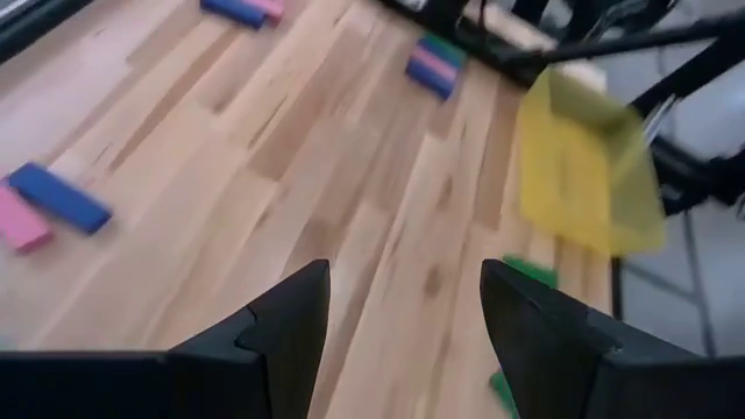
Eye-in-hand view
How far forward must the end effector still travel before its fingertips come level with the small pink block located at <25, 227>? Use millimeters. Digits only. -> 170
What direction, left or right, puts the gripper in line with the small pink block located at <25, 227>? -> left
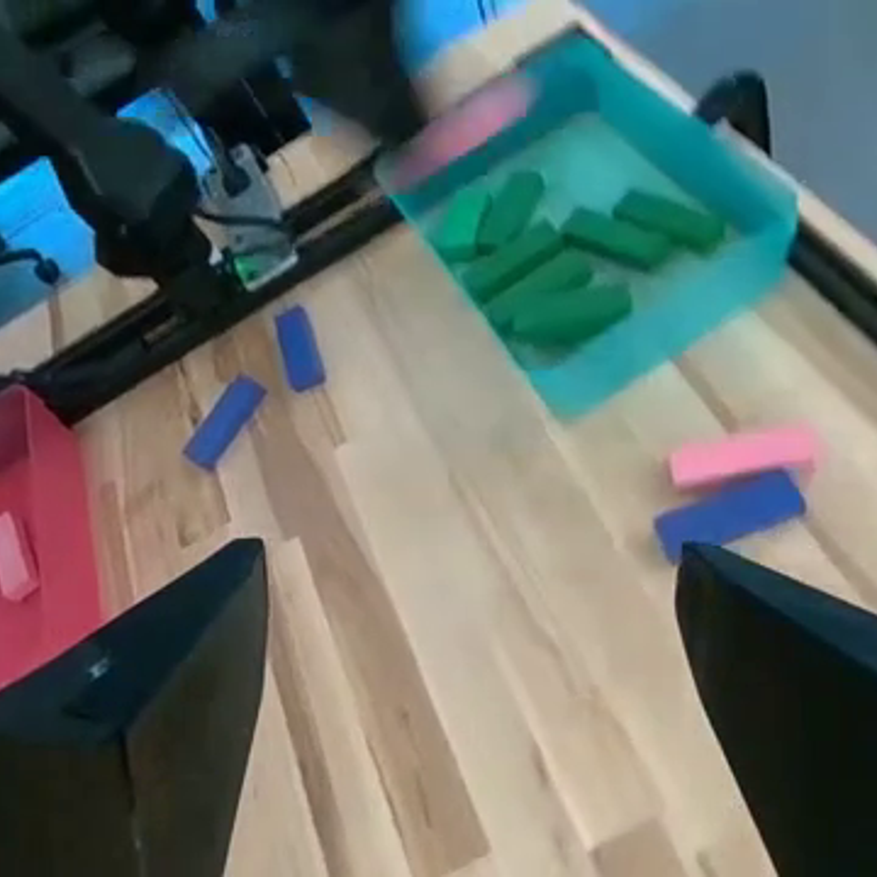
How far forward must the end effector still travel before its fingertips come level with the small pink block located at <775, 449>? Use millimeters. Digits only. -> 304
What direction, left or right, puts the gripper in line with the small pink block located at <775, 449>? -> right
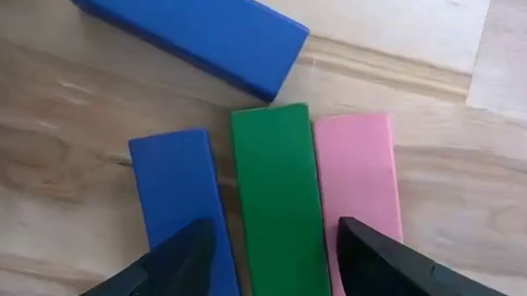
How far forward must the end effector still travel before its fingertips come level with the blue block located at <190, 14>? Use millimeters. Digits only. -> 21
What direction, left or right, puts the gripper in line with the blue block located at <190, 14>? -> left
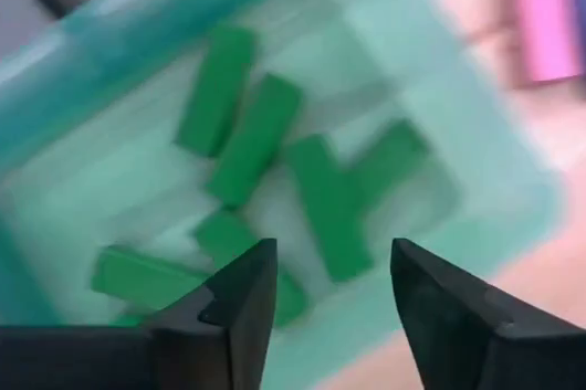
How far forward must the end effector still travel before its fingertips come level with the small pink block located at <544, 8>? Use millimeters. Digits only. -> 122
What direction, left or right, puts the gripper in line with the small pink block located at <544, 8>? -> right
